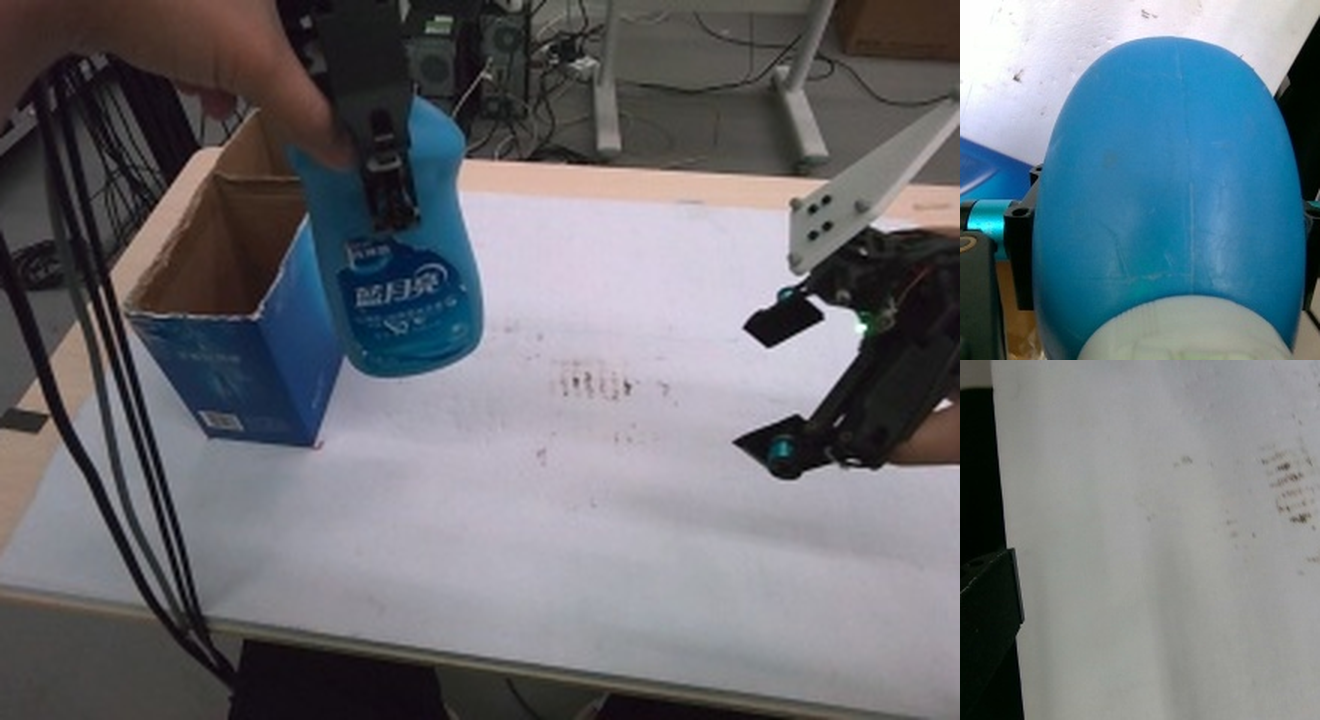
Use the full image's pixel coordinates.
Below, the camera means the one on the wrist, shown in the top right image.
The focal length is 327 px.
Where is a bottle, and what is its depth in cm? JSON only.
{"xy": [1166, 188], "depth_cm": 6.5}
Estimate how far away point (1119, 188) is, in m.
0.066
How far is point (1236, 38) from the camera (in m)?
0.334
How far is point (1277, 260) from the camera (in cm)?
6.5
